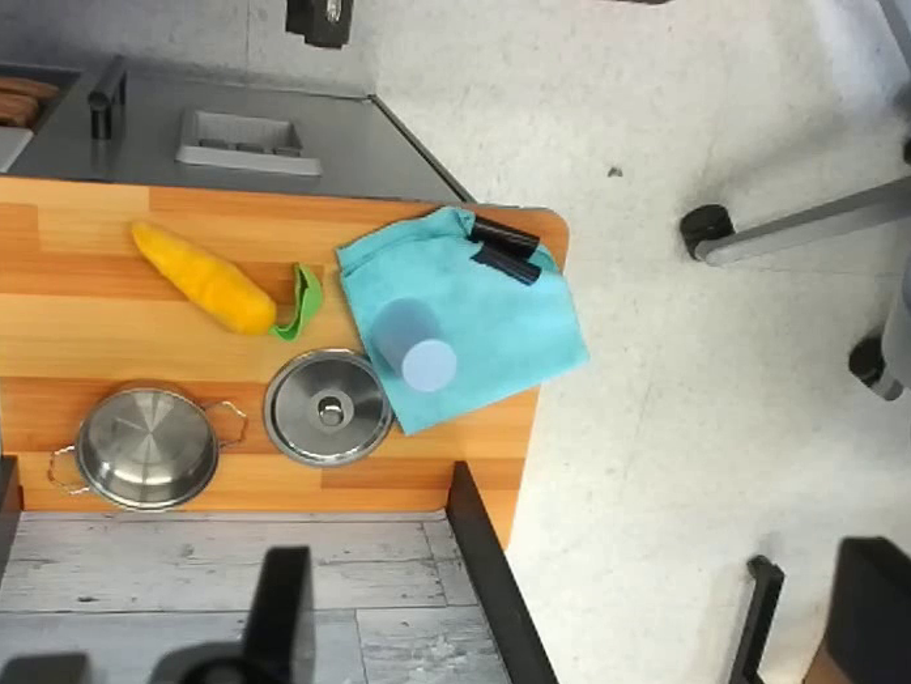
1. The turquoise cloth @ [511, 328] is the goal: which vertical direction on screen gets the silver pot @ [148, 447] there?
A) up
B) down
A) up
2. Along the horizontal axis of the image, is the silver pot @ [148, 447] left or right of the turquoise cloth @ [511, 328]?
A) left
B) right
A) left
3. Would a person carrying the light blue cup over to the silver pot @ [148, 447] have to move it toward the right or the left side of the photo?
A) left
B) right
A) left
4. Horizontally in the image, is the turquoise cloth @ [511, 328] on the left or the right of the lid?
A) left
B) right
B) right
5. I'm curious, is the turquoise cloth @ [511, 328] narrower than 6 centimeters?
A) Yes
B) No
B) No
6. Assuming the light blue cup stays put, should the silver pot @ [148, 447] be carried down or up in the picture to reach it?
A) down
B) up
B) up
